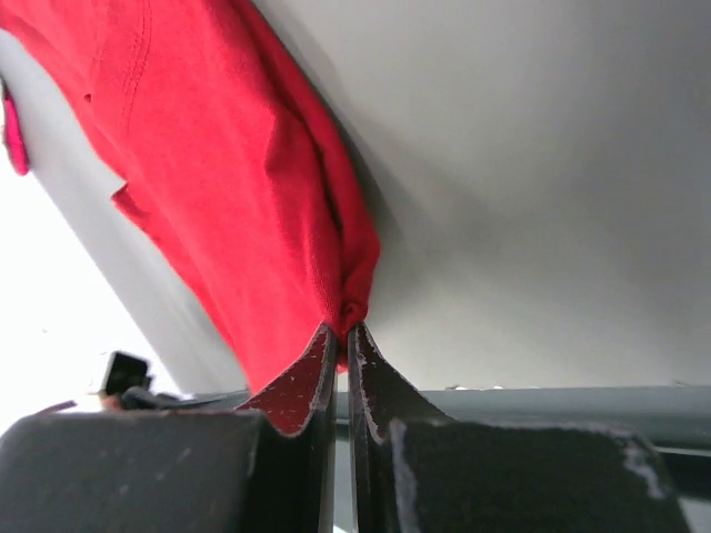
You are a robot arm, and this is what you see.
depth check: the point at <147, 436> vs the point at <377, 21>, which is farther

point at <377, 21>

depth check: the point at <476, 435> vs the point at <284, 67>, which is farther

point at <284, 67>

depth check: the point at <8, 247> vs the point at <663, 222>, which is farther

point at <8, 247>

